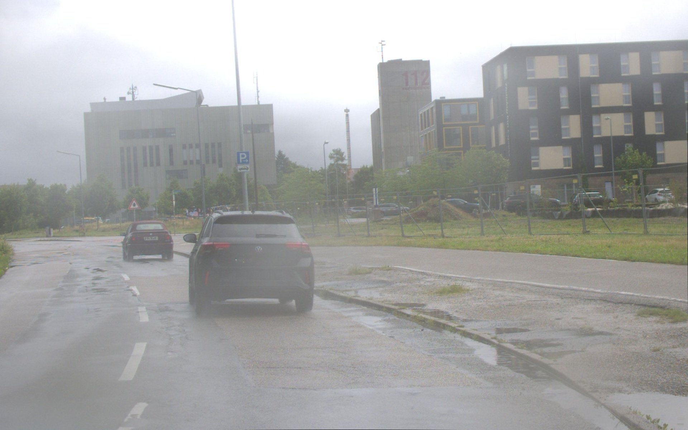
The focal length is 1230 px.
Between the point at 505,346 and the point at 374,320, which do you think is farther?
the point at 374,320

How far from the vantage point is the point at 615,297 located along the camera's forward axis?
57.2 feet

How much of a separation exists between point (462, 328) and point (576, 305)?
262 centimetres

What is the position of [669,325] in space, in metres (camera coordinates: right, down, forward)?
(3.80, 1.32, 14.25)

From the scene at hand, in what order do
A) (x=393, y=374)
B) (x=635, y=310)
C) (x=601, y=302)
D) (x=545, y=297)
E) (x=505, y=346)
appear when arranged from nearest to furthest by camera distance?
(x=393, y=374), (x=505, y=346), (x=635, y=310), (x=601, y=302), (x=545, y=297)

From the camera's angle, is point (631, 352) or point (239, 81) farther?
point (239, 81)

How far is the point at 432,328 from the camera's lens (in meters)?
16.9

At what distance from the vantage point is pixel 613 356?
39.5 feet

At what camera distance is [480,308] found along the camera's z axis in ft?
59.4

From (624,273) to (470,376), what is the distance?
426 inches

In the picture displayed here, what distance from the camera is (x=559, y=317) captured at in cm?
1604

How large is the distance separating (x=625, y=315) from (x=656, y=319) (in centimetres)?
104

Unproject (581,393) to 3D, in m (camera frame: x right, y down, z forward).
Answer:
(1.98, 1.50, 10.12)

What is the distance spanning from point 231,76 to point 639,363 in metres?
29.0

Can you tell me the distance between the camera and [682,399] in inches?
372

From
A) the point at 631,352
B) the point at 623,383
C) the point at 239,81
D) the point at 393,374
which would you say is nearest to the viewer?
the point at 623,383

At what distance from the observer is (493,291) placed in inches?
814

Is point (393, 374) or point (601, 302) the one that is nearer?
point (393, 374)

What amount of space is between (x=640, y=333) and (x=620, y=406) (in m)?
4.76

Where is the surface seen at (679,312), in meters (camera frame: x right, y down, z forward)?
(4.15, 1.24, 15.08)

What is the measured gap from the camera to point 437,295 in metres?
21.0

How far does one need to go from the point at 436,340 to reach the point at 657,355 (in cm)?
324

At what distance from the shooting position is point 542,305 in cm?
1778
